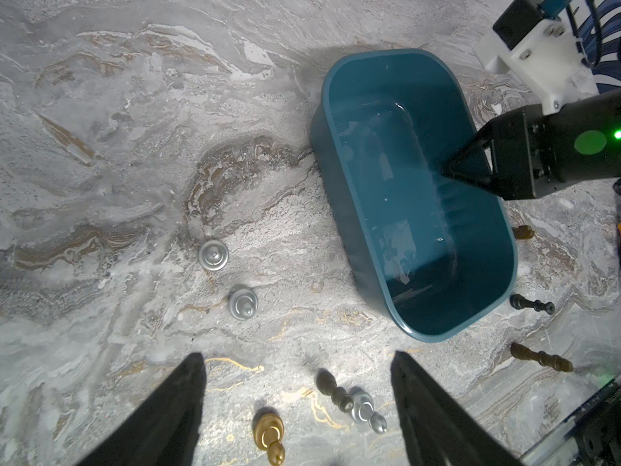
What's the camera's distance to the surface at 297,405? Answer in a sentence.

Seen from the camera, the surface at 297,405 lies at a depth of 24.0 cm.

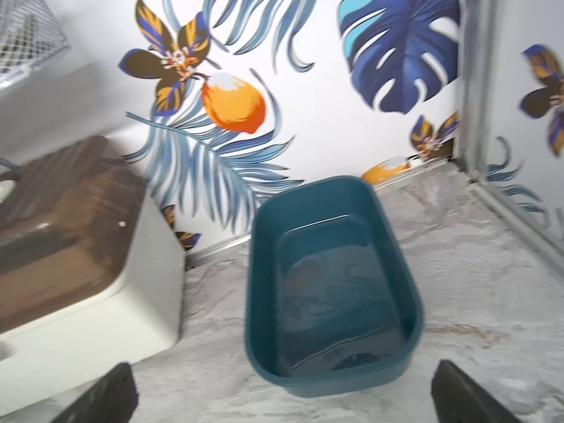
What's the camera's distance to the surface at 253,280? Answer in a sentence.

Seen from the camera, the surface at 253,280 lies at a depth of 34.5 cm.

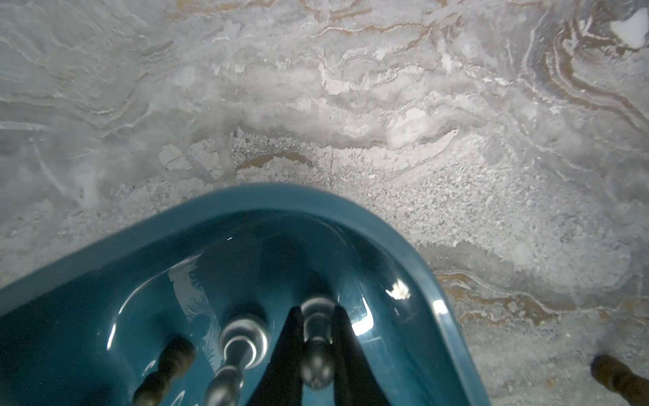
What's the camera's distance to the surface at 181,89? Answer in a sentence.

Seen from the camera, the surface at 181,89 lies at a depth of 11.2 cm.

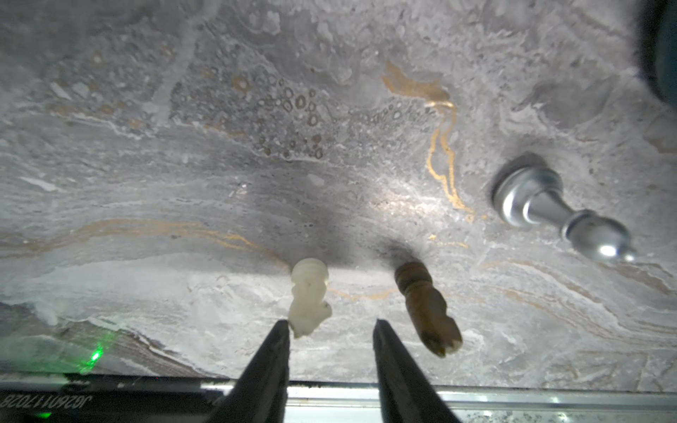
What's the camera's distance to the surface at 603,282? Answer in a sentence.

Seen from the camera, the surface at 603,282 lies at a depth of 12.8 cm.

